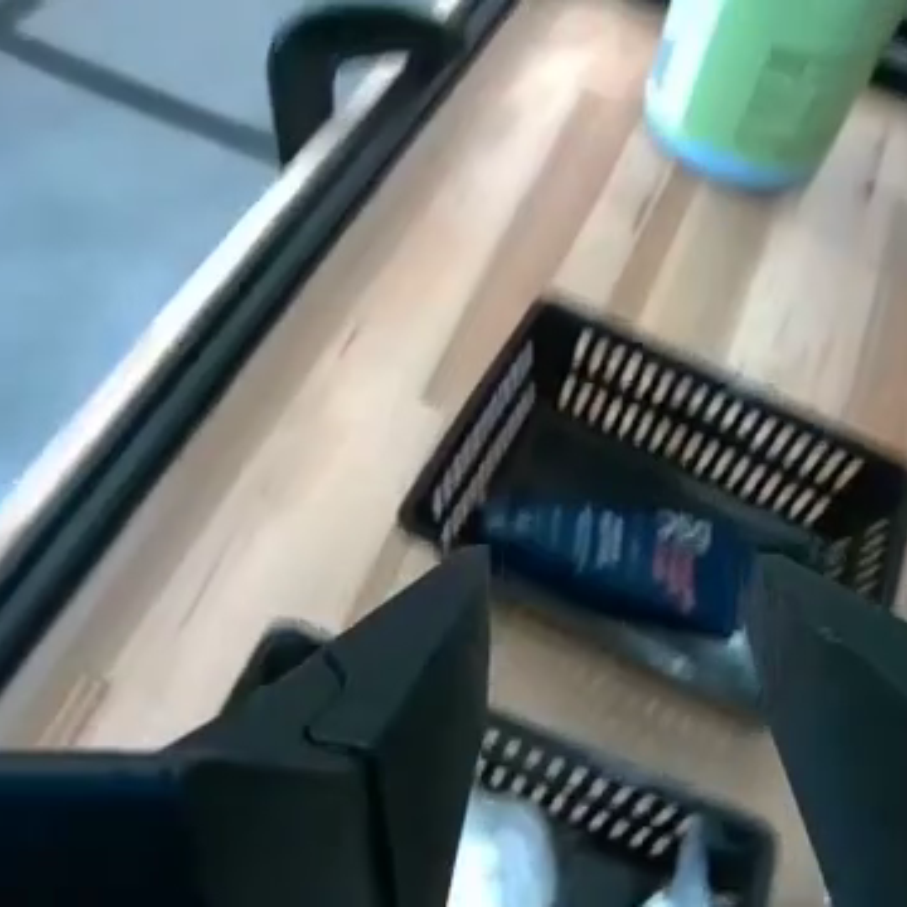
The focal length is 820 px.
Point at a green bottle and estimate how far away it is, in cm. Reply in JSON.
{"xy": [769, 61], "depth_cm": 37.2}
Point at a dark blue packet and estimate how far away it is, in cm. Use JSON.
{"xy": [651, 565], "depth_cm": 30.0}
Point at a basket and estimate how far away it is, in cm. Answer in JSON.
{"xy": [600, 419], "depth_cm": 33.7}
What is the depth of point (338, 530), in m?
0.31
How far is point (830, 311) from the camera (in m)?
0.40
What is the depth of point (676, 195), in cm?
42.3
